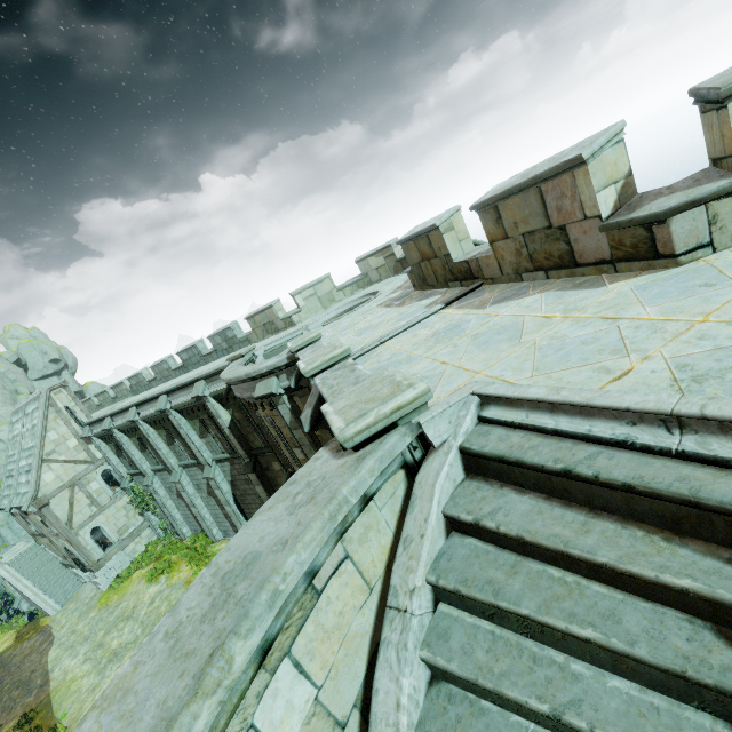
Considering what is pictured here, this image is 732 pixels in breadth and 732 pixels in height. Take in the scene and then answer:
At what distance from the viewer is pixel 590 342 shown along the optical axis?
3.28m

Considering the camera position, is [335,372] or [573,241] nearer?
[573,241]

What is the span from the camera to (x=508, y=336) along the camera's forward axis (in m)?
4.28

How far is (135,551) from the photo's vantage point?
26.3 m

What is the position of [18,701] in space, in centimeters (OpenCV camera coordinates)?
(-1793, 1734, 1891)

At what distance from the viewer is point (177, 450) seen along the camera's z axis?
21.8m

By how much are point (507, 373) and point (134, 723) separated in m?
3.44

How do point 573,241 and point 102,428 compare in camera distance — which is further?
point 102,428

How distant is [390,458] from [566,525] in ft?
4.38

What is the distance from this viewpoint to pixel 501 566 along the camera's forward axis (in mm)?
2559

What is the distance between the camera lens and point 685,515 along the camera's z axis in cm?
190

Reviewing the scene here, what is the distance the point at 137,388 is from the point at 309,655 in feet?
99.2

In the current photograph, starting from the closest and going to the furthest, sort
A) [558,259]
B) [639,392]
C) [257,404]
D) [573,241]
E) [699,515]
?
1. [699,515]
2. [639,392]
3. [573,241]
4. [558,259]
5. [257,404]

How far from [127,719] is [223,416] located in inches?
658

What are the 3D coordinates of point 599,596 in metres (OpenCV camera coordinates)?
(1.35, 1.33, 2.12)

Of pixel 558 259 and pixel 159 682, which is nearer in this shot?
pixel 159 682

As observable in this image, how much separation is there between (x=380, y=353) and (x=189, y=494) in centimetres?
2121

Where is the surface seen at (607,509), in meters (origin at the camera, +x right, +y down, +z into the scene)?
(1.50, 0.89, 2.26)

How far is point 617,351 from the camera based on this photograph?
2.96 m

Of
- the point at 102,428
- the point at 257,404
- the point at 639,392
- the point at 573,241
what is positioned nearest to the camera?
the point at 639,392

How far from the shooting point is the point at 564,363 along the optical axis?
3174 millimetres

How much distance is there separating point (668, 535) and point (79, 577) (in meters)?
36.3

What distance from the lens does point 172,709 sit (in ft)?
5.74
